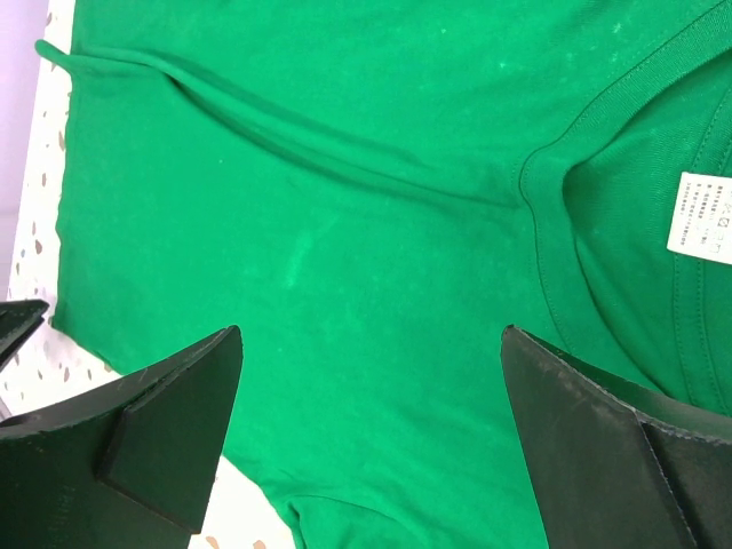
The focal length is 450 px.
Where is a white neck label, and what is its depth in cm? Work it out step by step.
Location: (705, 217)
Edge pixels: (699, 257), (709, 175)
Size in pixels = sqrt((709 - 699)^2 + (257 - 175)^2) = 83 px
Actual size ≈ 3.1 cm
Distance = focal length * actual size / size in pixels = 450 * 3.1 / 83 = 16.8 cm
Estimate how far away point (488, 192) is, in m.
0.225
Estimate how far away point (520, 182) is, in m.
0.205
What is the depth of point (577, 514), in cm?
9.5
